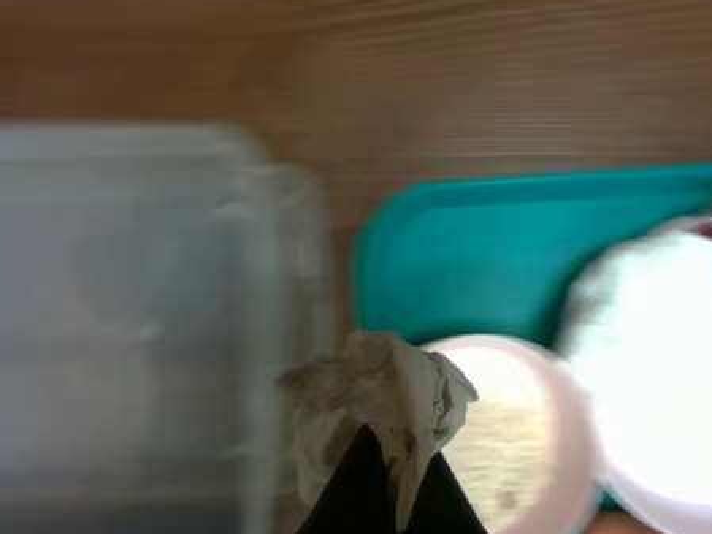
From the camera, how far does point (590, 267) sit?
0.959 feet

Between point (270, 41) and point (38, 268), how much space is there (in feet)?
0.642

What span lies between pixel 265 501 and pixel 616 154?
0.295 meters

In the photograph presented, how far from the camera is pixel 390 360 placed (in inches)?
3.87

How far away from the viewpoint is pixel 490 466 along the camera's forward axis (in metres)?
0.278

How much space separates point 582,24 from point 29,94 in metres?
0.339

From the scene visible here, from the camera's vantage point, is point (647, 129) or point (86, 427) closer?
point (647, 129)

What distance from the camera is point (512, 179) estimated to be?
285 millimetres

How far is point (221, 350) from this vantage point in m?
0.312

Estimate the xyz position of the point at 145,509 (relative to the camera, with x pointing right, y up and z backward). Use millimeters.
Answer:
(-126, -146, -317)

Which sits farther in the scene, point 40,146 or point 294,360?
point 40,146

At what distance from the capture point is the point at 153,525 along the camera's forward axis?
316mm

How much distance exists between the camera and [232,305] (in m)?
0.312

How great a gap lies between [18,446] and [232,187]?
0.667 feet

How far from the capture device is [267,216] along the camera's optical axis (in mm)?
308

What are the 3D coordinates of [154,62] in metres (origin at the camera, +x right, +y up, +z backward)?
(-0.122, 0.124, -0.322)

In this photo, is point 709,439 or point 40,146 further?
point 40,146

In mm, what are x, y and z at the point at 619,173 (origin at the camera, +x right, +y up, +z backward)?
(149, 53, -281)

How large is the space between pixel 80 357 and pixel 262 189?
0.149 meters

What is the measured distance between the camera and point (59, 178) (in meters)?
0.325

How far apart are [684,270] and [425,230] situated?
0.151 m
